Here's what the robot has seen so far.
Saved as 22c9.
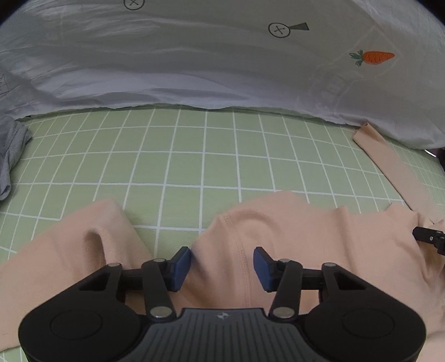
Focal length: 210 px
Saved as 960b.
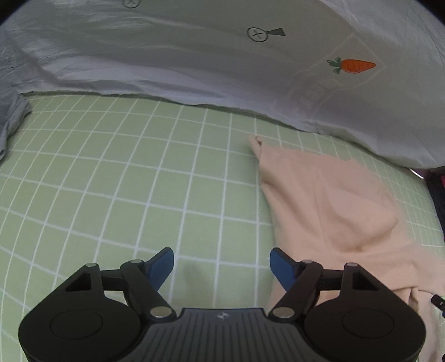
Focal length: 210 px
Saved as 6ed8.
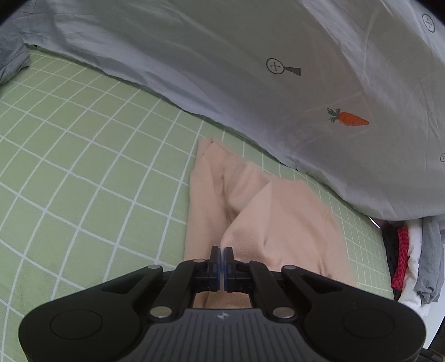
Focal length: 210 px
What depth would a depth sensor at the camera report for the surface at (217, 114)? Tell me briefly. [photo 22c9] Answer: Looks like 27.6 centimeters.
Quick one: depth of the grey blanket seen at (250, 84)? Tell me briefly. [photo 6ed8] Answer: I'd say 28.1 centimeters.
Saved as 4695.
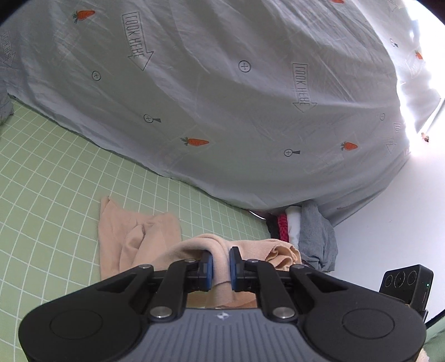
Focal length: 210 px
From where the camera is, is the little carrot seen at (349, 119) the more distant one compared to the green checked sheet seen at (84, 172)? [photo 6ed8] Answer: Yep.
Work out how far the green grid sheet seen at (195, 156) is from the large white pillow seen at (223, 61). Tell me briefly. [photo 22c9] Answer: They're about 15.0 centimeters apart.
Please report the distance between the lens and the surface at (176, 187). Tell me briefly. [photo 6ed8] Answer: Its depth is about 22.4 centimeters.
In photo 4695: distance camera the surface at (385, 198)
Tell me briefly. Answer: Depth: 73.2 centimeters.
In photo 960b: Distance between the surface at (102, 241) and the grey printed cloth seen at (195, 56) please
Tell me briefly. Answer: Approximately 28.1 centimeters.
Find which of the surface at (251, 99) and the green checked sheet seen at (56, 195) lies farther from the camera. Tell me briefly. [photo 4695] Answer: That's the surface at (251, 99).
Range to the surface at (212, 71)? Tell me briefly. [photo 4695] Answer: The surface at (212, 71) sits about 39.5 centimeters away.
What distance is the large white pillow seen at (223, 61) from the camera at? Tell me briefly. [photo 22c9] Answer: It's about 24.4 centimeters away.
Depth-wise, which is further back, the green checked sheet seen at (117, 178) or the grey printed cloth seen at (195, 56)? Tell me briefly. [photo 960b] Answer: Looks like the grey printed cloth.
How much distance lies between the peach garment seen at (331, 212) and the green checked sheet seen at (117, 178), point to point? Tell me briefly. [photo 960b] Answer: The distance is about 26.2 centimeters.
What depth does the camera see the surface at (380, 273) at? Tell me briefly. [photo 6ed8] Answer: The depth is 41.4 centimeters.
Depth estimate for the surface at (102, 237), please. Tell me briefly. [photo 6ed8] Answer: I'd estimate 15.8 centimeters.
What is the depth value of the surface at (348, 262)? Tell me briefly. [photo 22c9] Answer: It's roughly 17.8 centimeters from the lens.
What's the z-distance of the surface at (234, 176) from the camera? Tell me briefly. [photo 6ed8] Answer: It's roughly 25.5 centimeters from the lens.
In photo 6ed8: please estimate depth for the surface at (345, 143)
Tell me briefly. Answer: Depth: 31.8 centimeters.
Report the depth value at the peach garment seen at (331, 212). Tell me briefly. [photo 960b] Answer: Estimated at 24.1 centimeters.
